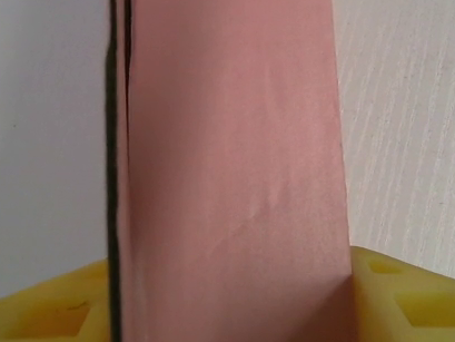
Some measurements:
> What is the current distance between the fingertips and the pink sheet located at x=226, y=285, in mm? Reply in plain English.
Measured from the fingertips, the pink sheet located at x=226, y=285 is 20mm away.
